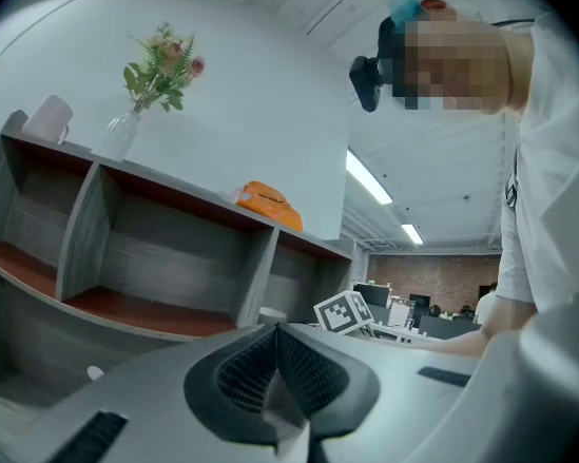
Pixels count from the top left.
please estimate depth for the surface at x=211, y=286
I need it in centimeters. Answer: 31.4 centimeters.
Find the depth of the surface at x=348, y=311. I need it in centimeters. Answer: 23.5 centimeters.
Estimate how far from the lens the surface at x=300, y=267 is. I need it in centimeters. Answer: 47.4 centimeters.
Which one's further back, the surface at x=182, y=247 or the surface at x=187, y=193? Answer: The surface at x=182, y=247.
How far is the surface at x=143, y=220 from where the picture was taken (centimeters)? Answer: 24.7 centimeters.
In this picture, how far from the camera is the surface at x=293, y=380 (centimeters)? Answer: 7.7 centimeters.
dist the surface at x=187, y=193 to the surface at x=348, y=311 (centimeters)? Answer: 30.9 centimeters.
